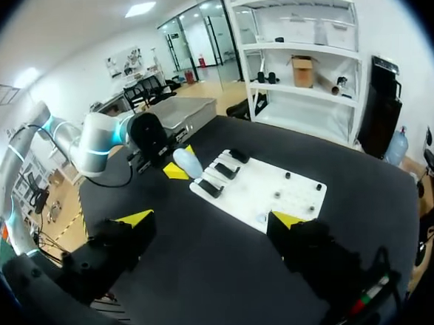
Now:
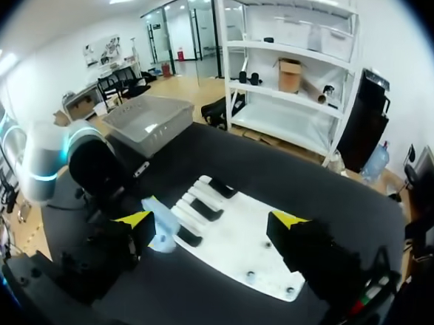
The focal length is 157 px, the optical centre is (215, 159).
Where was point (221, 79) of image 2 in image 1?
[243, 82]
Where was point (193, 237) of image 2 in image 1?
[215, 190]
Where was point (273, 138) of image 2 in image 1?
[296, 132]
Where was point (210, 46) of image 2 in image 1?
[229, 51]
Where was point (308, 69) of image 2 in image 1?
[320, 64]
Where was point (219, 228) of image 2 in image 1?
[238, 185]
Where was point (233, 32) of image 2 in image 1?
[247, 35]
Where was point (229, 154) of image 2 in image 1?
[247, 134]
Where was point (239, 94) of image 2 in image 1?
[260, 94]
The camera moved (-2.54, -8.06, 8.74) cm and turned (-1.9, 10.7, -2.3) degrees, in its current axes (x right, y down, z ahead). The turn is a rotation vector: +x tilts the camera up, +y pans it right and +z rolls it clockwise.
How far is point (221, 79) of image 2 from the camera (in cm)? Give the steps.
Same point in image 1: (243, 82)
Lens distortion: too large to triangulate
Estimated depth ≈ 322.0 cm
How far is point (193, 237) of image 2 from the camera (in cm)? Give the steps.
Same point in image 1: (215, 190)
Lens distortion: too large to triangulate
Estimated depth ≈ 24.0 cm
